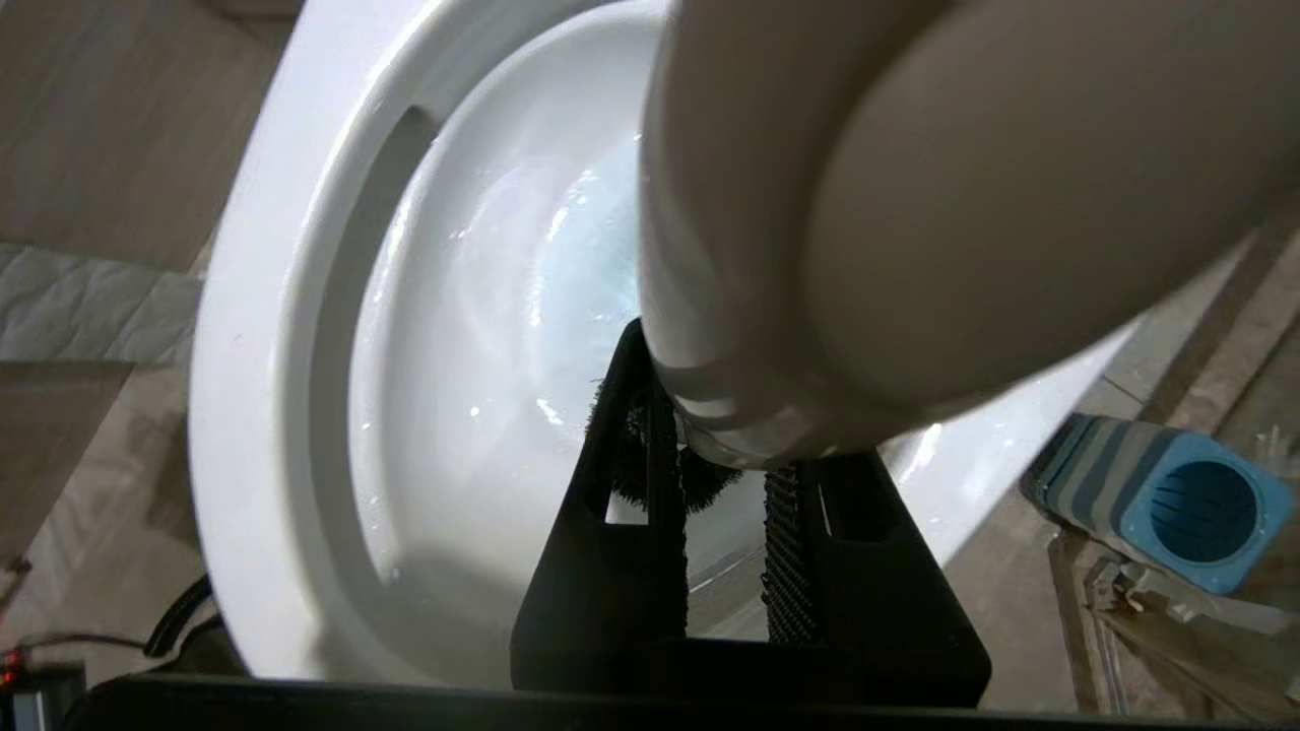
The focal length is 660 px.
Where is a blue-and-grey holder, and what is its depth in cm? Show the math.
Location: (1140, 480)
Endpoints: (1125, 552), (1194, 432)
Apparent span = √((1194 - 1125)² + (552 - 432)²) = 138 px
Actual span ≈ 10.8 cm
Depth = focal length × actual span / apparent span = 660 × 10.8 / 138 = 51.7 cm
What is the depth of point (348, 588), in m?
0.32
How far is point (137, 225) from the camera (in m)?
0.65
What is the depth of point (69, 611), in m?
0.76
